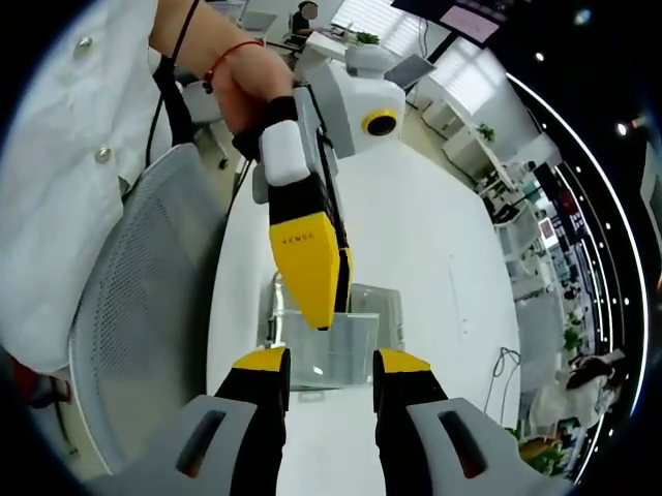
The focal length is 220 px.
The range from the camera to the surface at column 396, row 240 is 488 mm.
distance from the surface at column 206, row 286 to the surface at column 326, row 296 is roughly 266 mm
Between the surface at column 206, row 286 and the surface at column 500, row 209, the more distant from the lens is the surface at column 500, row 209.
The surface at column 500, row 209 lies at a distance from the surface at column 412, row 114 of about 2472 mm.
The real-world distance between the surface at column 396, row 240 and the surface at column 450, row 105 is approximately 4331 mm.
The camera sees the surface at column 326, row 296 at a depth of 95 mm.
